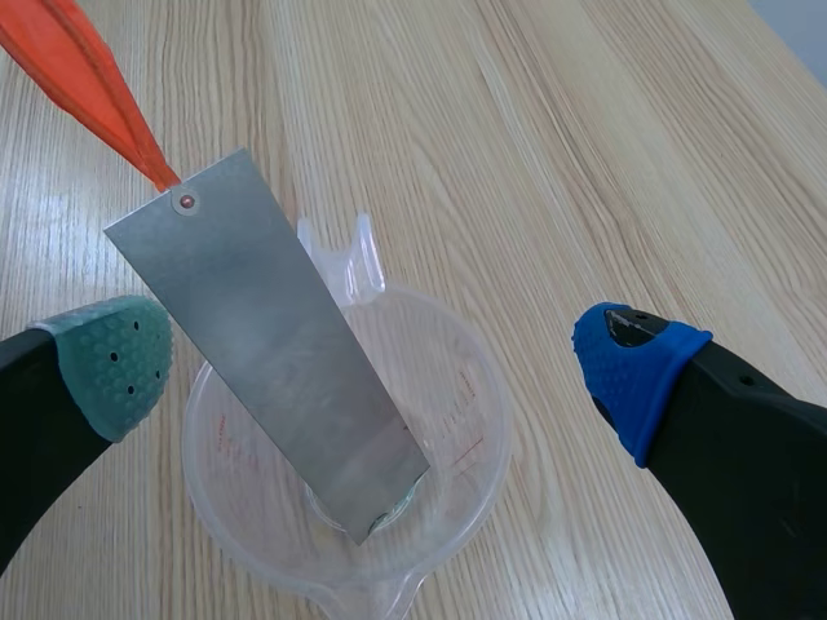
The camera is 24.0 cm above the table.
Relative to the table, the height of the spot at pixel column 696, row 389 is 16.7 cm.
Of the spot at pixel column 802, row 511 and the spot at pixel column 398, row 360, the spot at pixel column 398, row 360 is lower.
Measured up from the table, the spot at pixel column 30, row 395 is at 16.1 cm.
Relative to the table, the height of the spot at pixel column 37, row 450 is 15.5 cm.
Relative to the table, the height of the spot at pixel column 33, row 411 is 15.9 cm.
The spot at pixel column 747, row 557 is 16.4 cm above the table.
